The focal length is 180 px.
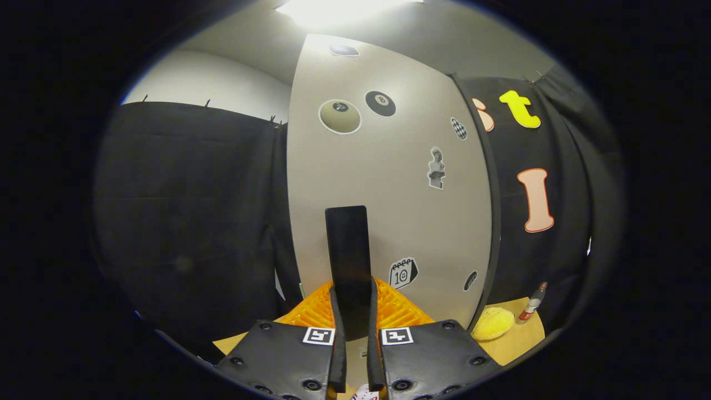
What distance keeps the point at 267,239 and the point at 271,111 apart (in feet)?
4.295

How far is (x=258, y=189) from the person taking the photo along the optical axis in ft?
2.805

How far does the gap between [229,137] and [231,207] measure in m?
0.450

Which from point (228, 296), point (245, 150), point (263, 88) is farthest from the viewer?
point (263, 88)

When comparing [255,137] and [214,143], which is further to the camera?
[255,137]

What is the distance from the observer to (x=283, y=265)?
818 millimetres

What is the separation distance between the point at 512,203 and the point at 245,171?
1.236m

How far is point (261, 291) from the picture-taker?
733 millimetres

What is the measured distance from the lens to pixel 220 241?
0.656 m

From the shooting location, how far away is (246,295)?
66.2 cm

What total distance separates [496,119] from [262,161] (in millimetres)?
1198

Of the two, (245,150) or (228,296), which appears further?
(245,150)

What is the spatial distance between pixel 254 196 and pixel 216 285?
0.558 metres

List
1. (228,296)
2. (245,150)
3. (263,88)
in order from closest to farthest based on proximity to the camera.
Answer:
(228,296)
(245,150)
(263,88)

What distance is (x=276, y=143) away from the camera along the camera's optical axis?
0.956 metres

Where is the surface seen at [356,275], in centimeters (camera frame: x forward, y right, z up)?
(13.2, -0.3, -6.0)

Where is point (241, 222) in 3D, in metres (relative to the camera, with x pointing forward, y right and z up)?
(0.760, -0.585, -0.086)

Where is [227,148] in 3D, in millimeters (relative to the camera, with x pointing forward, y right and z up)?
(728, -707, 361)

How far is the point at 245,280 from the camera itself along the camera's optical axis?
69.1 centimetres

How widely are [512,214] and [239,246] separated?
120.1 cm

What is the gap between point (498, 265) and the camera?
53.7 cm

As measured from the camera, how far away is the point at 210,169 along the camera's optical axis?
653 millimetres

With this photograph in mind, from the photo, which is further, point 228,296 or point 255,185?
point 255,185
